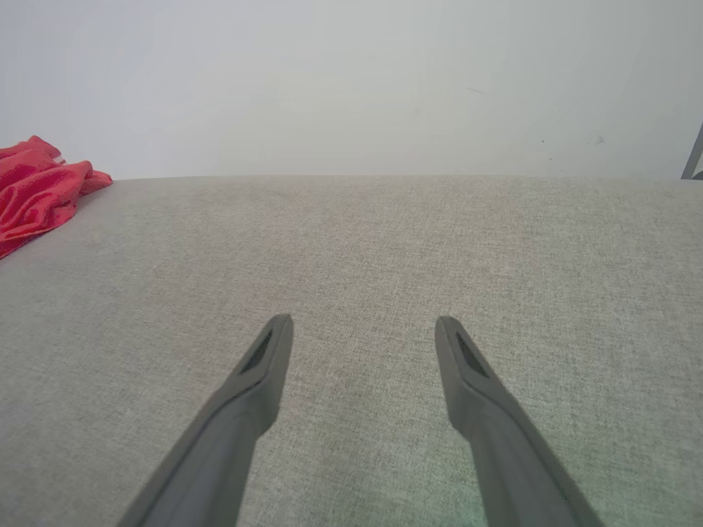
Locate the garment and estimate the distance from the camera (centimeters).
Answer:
[7, 198], 36.9 centimeters

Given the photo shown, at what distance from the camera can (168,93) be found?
590 millimetres

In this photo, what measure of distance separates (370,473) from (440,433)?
30mm

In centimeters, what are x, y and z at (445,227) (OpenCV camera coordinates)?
(6.2, -2.4, 23.9)

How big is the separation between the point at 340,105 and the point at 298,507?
48.8cm

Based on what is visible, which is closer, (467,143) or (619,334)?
(619,334)

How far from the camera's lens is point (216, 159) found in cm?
64.6

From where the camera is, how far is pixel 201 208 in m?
0.339

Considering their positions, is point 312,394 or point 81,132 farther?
point 81,132

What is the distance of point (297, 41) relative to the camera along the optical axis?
472 millimetres

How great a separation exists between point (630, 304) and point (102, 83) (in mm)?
797

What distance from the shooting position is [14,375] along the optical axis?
0.688 ft

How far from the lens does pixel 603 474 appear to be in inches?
4.56

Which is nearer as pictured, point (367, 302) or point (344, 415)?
point (344, 415)

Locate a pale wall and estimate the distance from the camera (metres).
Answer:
(359,80), 0.477 metres

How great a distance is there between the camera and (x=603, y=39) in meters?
0.364

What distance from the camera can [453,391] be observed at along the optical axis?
0.087m

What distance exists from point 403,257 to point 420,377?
0.082 metres

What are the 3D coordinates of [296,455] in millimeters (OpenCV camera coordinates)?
(-21, 75, 141)
